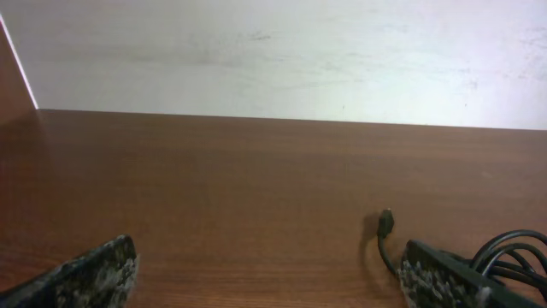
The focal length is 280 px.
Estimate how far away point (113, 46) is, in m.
0.566
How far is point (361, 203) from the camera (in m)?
0.386
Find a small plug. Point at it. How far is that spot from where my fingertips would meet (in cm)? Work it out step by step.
Where the fingertips would meet: pixel (271, 252), depth ≈ 9.5 cm
Small plug: pixel (386, 222), depth ≈ 33.7 cm
Forward = object depth − fingertip depth = 33.7 − 9.5 = 24.2 cm
Right of the fingertips ≈ 13.8 cm
Down from the fingertips ≈ 4.9 cm
Distance = √(forward² + right² + down²) = √(24.2² + 13.8² + 4.9²) = 28.3 cm
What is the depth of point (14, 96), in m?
0.586
